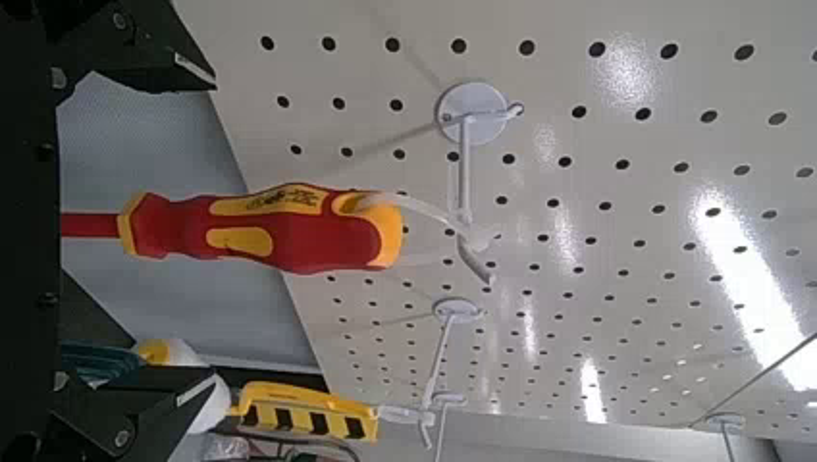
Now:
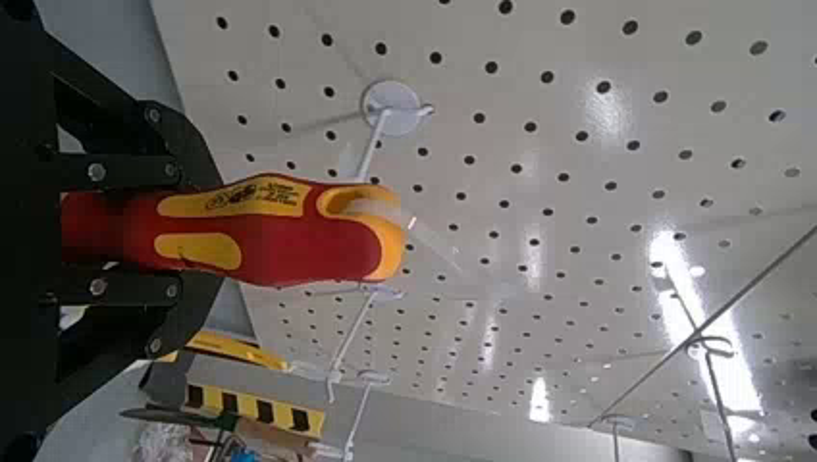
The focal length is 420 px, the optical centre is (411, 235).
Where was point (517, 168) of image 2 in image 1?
[623, 164]
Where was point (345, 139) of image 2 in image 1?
[417, 156]
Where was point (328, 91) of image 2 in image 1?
[395, 104]
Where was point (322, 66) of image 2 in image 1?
[388, 76]
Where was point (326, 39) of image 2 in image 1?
[392, 44]
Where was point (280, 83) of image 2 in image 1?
[338, 103]
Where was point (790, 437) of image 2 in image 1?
out of view
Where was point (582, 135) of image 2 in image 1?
[709, 116]
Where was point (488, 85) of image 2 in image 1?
[592, 71]
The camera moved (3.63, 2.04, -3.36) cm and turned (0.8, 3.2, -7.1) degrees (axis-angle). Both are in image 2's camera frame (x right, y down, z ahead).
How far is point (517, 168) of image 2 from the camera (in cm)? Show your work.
In image 1: (623, 164)
Lens distortion: small
Corrected for the turn = (623, 164) rotated by (-0.8, -3.2, 7.1) degrees = (601, 196)
Parallax in x = 601 - 517 = 84 px
Pixels from centre = 601 - 411 = 190 px
Depth = (focal length * move right - pixels from centre * move ahead) / parallax = (420 * 3.63 - 190 * (-3.36)) / 84 = (1524.6 - (-638.4)) / 84 = 2163 / 84 = 25.8 cm
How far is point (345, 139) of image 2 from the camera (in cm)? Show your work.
In image 1: (417, 156)
Lens distortion: small
Corrected for the turn = (417, 156) rotated by (-0.8, -3.2, 7.1) degrees = (403, 162)
Parallax in x = 403 - 345 = 58 px
Pixels from centre = 403 - 411 = -8 px
Depth = (focal length * move right - pixels from centre * move ahead) / parallax = (420 * 3.63 - (-8) * (-3.36)) / 58 = (1524.6 - 26.88) / 58 = 1497.72 / 58 = 25.8 cm
